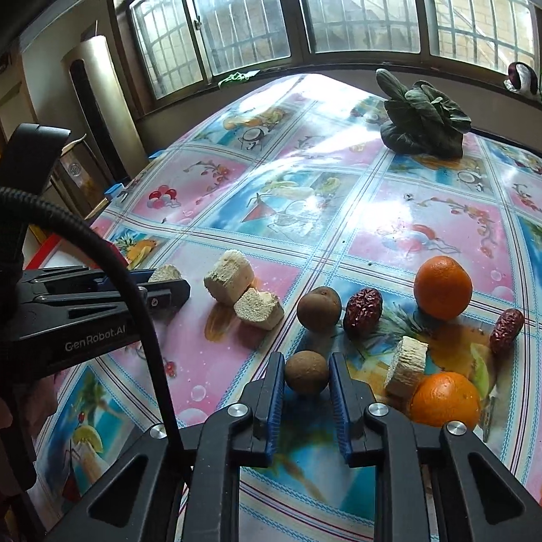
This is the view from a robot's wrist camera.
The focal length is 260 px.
For a viewer looking at a mirror reflection of this photo, which item sits on the left-hand side, the plant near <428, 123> or the brown ball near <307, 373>? -> The plant
In the camera image, is it false that the brown ball isn't on the orange near <442, 287>'s right? -> No
Should a centred tool travel away from or towards the right side of the frame to grab the dark red date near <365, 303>? -> Towards
If this photo were flipped upside down, would the brown ball appear above the orange near <442, 287>? -> Yes
Rejecting the object shown higher in the frame, which of the plant or the orange near <442, 287> would be chosen? -> The orange
If the plant were picked up and set down right beside the brown ball, would it have moved mostly away from the camera or toward the camera? -> Toward the camera
